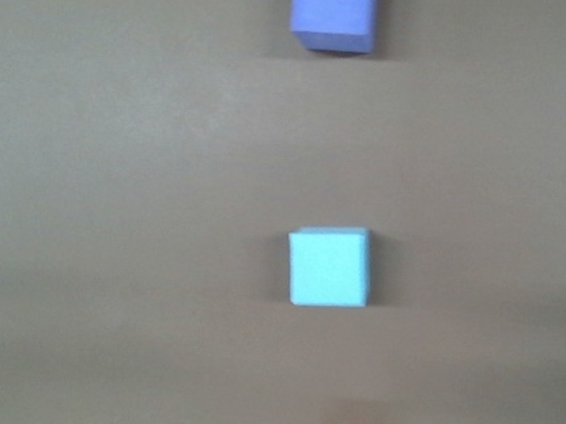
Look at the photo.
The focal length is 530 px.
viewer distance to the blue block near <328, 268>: 43.1 cm.
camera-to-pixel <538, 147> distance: 44.6 cm.
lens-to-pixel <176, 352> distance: 53.2 cm.
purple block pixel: <335, 0>
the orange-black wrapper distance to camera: No orange-black wrapper in view.
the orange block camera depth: Not in frame.
